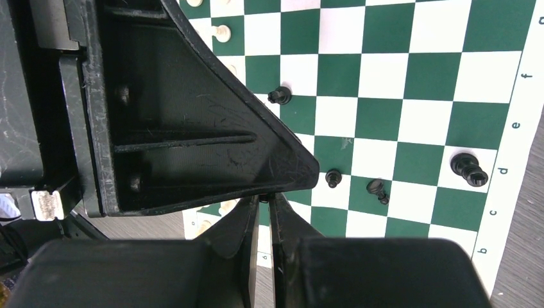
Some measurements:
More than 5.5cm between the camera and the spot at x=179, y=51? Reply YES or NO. YES
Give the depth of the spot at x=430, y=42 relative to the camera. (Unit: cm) 21.6cm
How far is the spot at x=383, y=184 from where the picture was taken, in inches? 10.0in
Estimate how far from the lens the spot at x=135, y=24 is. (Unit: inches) 3.2in
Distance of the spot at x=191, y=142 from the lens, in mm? 94mm
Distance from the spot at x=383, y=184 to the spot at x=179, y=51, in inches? 8.7in
